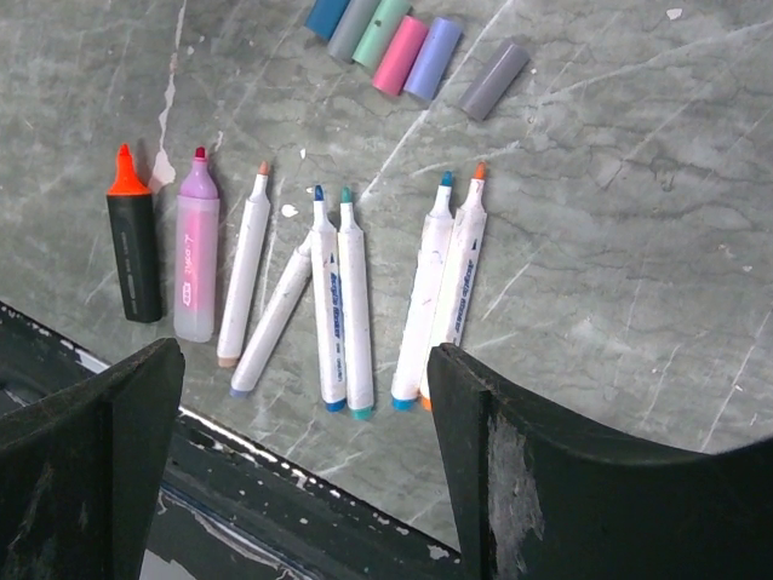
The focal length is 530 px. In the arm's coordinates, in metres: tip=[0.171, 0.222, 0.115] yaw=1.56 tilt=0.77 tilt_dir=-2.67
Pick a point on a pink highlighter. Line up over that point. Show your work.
Pink highlighter: pixel (196, 251)
Spot straight below the gripper: (410, 285)
Offset right in the picture ≈ -0.110 m
Offset up in the picture ≈ 0.013 m
Picture right, in the arm's axes = (cos(yaw), sin(yaw)) = (cos(1.56), sin(1.56)) = (0.011, 1.000)
Picture up, in the arm's axes = (-sin(yaw), cos(yaw)) = (-1.000, 0.011)
Move = offset right * picture right + offset up * picture up = -0.110 * (0.011, 1.000) + 0.013 * (-1.000, 0.011) = (-0.014, -0.110) m
Target = tip + move = (0.171, 0.222) + (-0.014, -0.110) = (0.157, 0.112) m
Length of the move = sqrt((-0.014)^2 + (-0.110)^2) = 0.111 m
Already lined up (within 0.02 m)? 0.111 >= 0.02, so no
